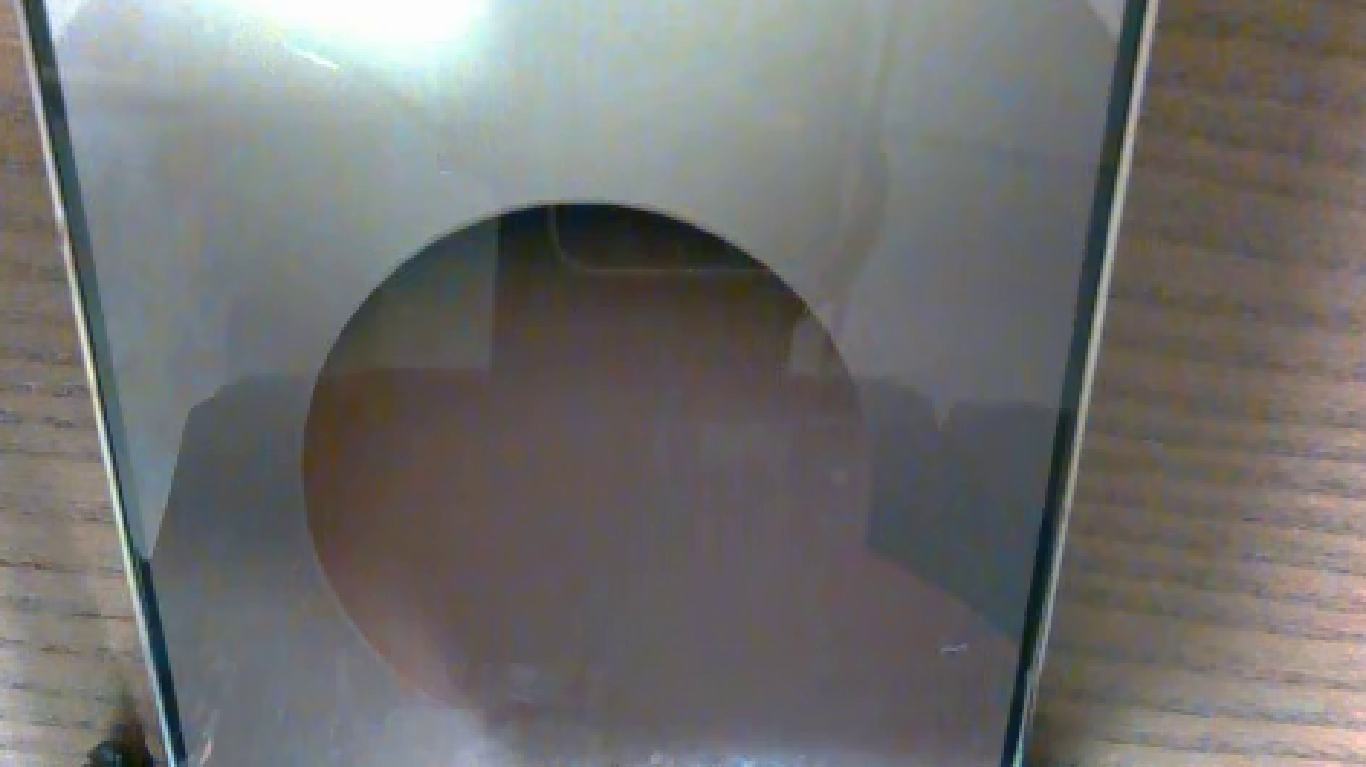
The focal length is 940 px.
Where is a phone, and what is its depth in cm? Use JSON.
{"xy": [591, 261], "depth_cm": 7.7}
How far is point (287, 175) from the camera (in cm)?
7.4
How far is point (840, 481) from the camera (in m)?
0.083
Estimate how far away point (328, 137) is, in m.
0.073
